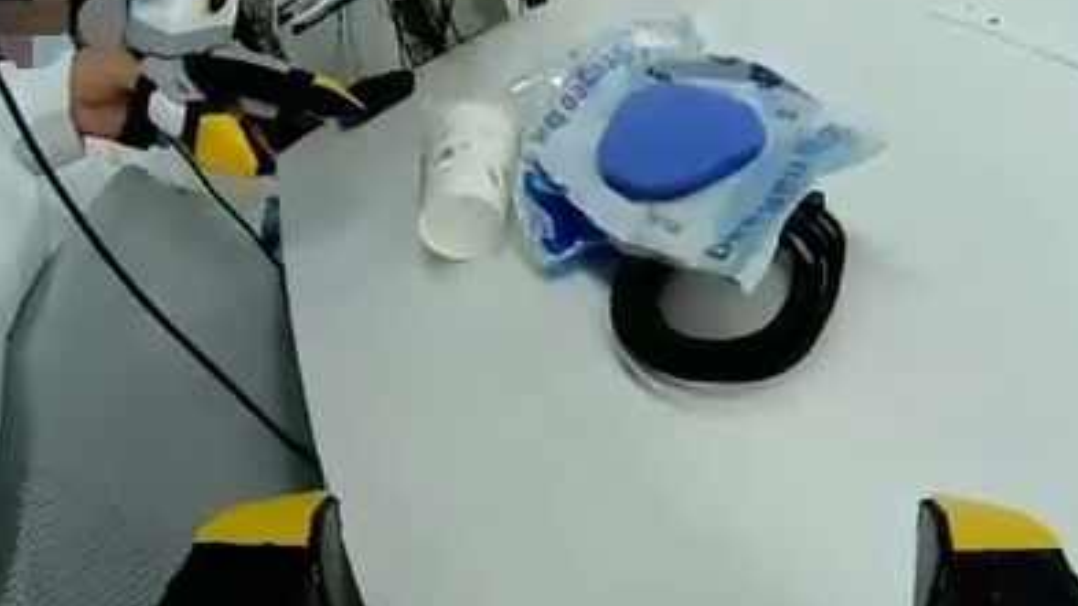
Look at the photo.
Operator: the cup at 467,160 how wide
Use millimetres. Number only.
Robot: 53
